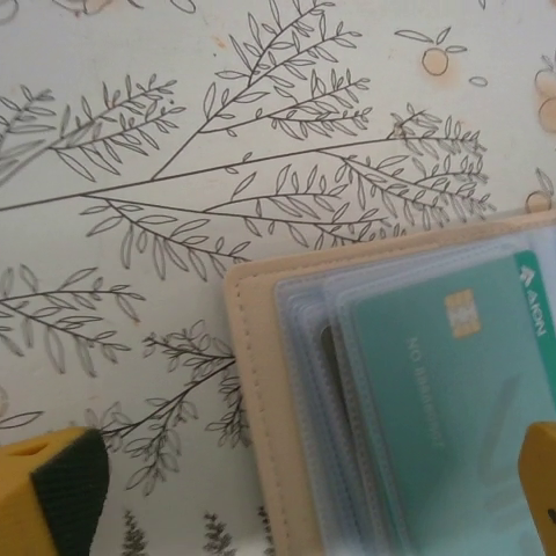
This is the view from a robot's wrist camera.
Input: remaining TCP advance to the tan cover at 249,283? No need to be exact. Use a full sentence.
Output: Depth-wise, along the approach, the tan cover lies in front of the fingers by 31 mm.
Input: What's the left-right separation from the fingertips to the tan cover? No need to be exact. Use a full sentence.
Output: The TCP must translate sideways to align with the tan cover, by 15 mm to the left.
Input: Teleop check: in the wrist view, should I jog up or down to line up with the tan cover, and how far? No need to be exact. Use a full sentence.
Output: According to the wrist camera, the tan cover sits relative to the claw's center line at 22 mm up.
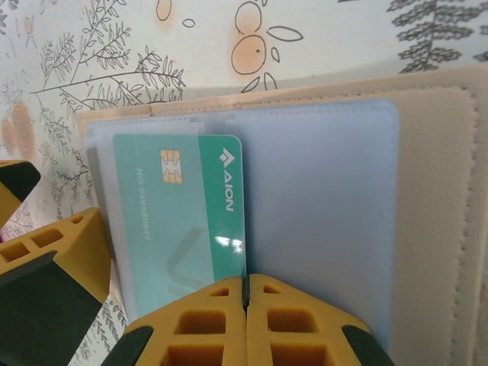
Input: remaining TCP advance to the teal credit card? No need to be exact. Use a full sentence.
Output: Depth-wise, along the approach, the teal credit card lies in front of the fingers by 27 mm.
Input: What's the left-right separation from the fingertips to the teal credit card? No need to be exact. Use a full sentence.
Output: The TCP must translate sideways to align with the teal credit card, by 24 mm to the left.
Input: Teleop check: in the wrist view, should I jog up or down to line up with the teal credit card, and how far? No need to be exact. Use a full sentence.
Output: According to the wrist camera, the teal credit card sits relative to the claw's center line at 25 mm up.
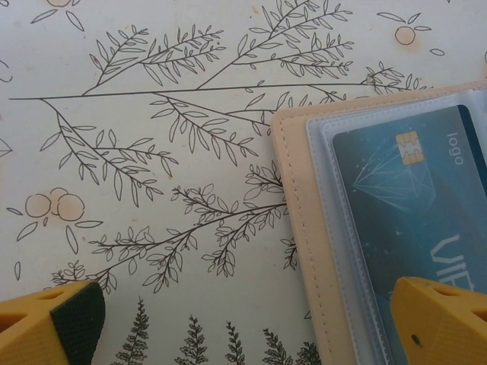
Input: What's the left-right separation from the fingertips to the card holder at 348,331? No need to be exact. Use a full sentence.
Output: The TCP must translate sideways to align with the card holder at 348,331, by 35 mm to the right.
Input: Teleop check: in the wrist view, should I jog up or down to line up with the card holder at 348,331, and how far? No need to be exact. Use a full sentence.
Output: According to the wrist camera, the card holder at 348,331 sits relative to the claw's center line at 18 mm down.
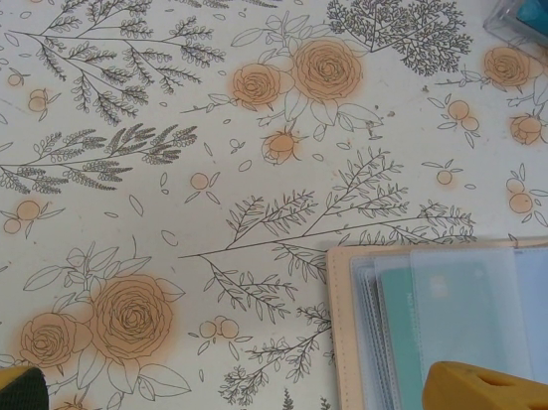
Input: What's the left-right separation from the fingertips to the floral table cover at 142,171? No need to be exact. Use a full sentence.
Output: The TCP must translate sideways to align with the floral table cover, by 47 mm to the left.
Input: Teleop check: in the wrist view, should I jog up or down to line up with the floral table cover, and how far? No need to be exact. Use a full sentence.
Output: According to the wrist camera, the floral table cover sits relative to the claw's center line at 15 mm up.
